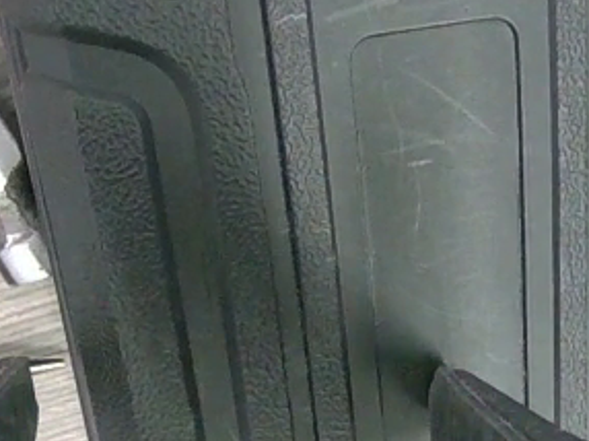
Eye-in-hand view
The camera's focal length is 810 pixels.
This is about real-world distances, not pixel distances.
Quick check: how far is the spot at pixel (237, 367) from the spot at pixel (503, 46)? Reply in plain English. I'd say 72 mm.
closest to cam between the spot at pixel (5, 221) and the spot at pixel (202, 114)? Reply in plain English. The spot at pixel (202, 114) is nearer the lens.
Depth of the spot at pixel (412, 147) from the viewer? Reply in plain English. 142 mm from the camera.
